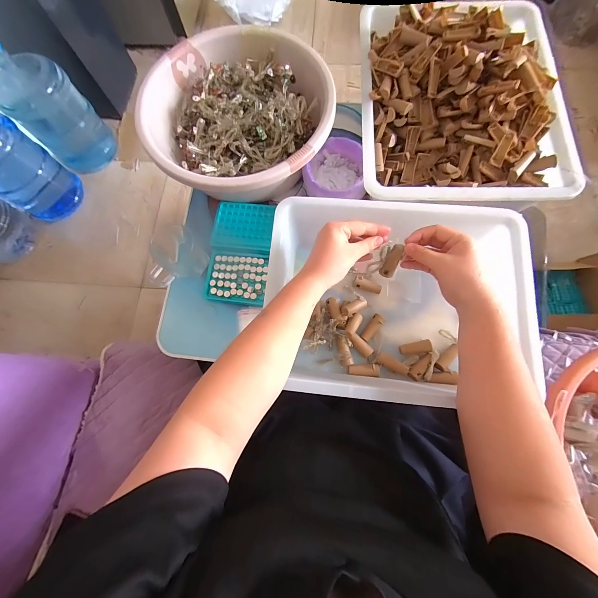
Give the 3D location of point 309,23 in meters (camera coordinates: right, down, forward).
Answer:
(0.056, -1.499, 1.473)

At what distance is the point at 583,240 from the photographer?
1114mm

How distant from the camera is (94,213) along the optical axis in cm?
114.3

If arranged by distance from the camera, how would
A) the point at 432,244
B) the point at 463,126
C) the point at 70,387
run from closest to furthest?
the point at 432,244 → the point at 463,126 → the point at 70,387

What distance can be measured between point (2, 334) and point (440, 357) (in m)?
1.371

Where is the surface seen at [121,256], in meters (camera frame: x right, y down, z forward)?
(-0.746, -0.179, 1.137)

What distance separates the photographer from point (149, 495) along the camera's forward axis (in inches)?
8.39

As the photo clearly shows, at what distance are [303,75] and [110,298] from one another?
3.420 feet

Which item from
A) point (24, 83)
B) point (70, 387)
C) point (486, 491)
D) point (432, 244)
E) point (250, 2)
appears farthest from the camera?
point (250, 2)

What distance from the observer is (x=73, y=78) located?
1098mm

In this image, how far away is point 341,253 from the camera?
0.345 meters

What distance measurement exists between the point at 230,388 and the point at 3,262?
4.410ft

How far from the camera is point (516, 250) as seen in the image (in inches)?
15.47

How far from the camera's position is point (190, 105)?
533 mm

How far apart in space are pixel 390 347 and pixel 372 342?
3.2 cm

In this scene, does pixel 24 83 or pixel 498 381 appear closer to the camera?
pixel 498 381

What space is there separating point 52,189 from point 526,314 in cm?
159.9

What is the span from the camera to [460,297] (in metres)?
0.337

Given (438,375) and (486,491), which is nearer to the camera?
(486,491)

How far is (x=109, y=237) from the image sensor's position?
1116 millimetres

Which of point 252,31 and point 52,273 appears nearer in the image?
point 252,31

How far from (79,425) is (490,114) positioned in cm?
89.6

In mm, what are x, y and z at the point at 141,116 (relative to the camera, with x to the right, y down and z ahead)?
(-262, -304, 452)
